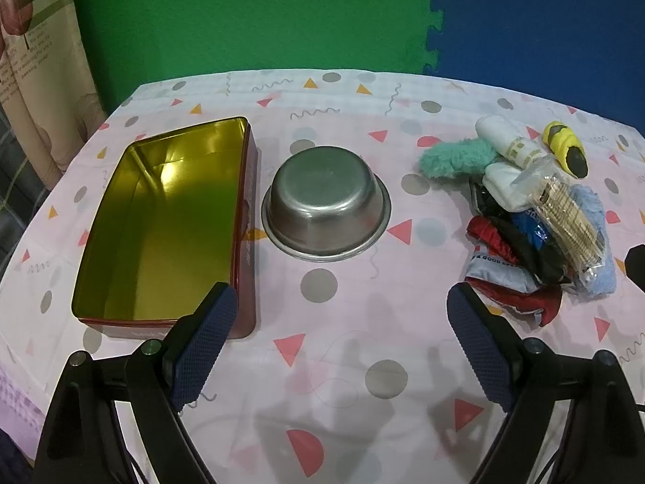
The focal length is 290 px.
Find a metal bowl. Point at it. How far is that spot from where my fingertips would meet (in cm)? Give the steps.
Where the fingertips would meet: at (341, 281), depth ≈ 13.1 cm
Metal bowl: at (326, 207), depth ≈ 24.3 cm
Ahead = object depth - fingertip depth = 24.3 - 13.1 = 11.2 cm
Right of the fingertips ≈ -1.3 cm
Down from the fingertips ≈ -3.3 cm
Straight-line distance = √(ahead² + right² + down²) = √(11.2² + (-1.3)² + (-3.3)²) = 11.7 cm
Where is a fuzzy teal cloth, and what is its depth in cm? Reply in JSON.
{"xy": [468, 156], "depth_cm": 27.1}
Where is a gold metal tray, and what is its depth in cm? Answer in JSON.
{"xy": [173, 220], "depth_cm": 28.4}
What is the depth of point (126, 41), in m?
0.449
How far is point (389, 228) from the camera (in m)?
0.274
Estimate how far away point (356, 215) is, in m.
0.252
